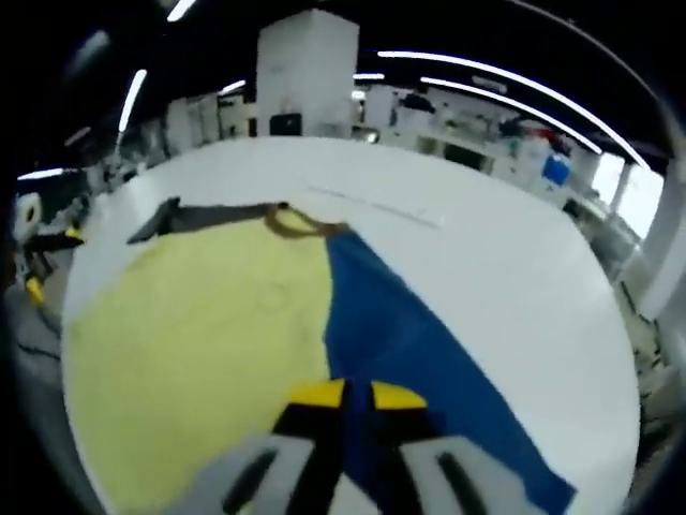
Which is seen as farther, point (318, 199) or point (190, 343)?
point (318, 199)

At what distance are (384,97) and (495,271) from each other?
235.1 cm

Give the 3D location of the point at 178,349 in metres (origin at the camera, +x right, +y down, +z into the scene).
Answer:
(-0.144, 0.060, 0.140)

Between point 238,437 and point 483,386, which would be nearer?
point 238,437

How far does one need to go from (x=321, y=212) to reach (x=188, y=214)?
0.837 feet

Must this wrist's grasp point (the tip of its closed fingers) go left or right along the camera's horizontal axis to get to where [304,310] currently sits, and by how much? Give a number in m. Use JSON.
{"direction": "left", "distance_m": 0.050}

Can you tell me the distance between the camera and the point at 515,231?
0.345 meters

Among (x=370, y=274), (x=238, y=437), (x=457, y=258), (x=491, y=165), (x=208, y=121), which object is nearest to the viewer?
(x=238, y=437)

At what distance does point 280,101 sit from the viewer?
6.917 feet

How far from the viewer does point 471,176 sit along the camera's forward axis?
609 millimetres

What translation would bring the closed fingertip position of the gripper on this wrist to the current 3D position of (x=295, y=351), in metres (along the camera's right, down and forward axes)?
(-0.052, -0.002, 0.025)

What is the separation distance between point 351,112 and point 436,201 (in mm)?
2347

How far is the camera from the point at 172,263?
0.720 ft

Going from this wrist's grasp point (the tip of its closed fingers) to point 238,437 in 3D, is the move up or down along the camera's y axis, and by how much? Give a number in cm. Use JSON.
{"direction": "down", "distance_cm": 4.3}

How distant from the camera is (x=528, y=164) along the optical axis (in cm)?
135.3

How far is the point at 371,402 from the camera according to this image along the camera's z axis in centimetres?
9.2

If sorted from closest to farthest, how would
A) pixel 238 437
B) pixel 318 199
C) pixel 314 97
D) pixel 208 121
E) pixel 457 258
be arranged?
pixel 238 437 → pixel 457 258 → pixel 318 199 → pixel 314 97 → pixel 208 121

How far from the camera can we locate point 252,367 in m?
0.136

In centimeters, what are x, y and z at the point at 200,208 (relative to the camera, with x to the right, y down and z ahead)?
(-28.3, -13.0, 34.2)

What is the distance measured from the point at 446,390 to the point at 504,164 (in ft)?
7.173

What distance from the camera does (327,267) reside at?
0.227 metres

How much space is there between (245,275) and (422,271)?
18.7cm

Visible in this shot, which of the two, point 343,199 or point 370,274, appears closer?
point 370,274

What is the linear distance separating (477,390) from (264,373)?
6.19 inches

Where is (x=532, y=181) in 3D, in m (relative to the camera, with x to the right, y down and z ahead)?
(1.627, -0.862, 1.408)

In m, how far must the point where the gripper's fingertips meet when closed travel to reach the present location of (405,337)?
0.058

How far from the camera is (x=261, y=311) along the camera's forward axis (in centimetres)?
17.3
